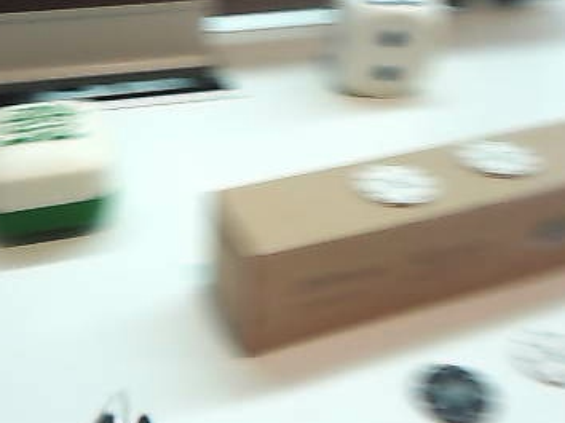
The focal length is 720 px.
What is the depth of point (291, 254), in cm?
36.1
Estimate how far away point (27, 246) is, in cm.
47.0
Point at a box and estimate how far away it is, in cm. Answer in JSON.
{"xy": [315, 257], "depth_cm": 36.7}
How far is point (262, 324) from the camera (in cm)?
37.8
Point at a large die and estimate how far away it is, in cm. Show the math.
Location: (390, 24)
Edge pixels: (332, 39), (439, 39)
Size in the image = 439 - 332 = 107 px
True size ≈ 9.0 cm
Depth = focal length · true size / size in the image = 720 · 9.0 / 107 = 60.6 cm
